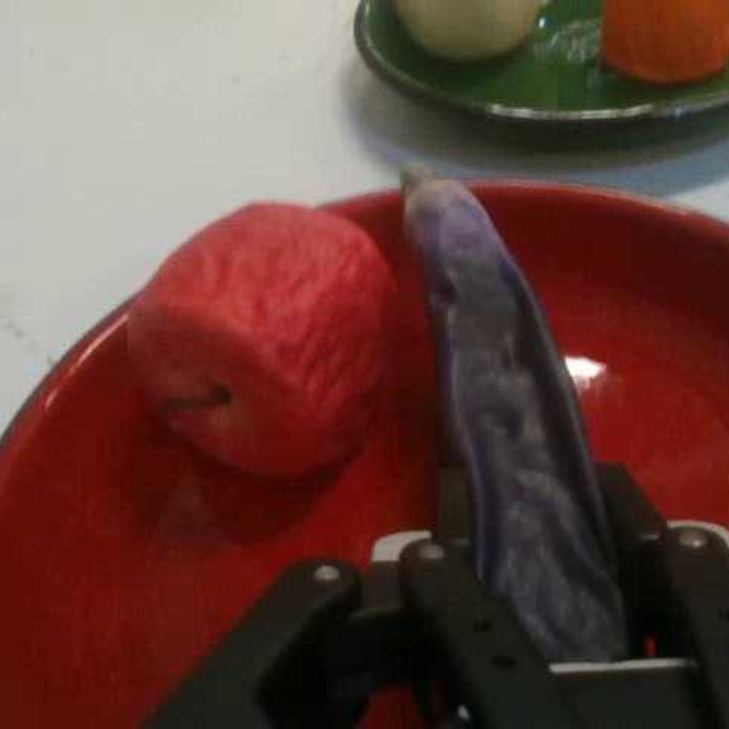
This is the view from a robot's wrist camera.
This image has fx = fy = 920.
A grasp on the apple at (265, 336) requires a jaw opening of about 2.8 inches.
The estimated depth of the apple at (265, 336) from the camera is 9.0 inches.
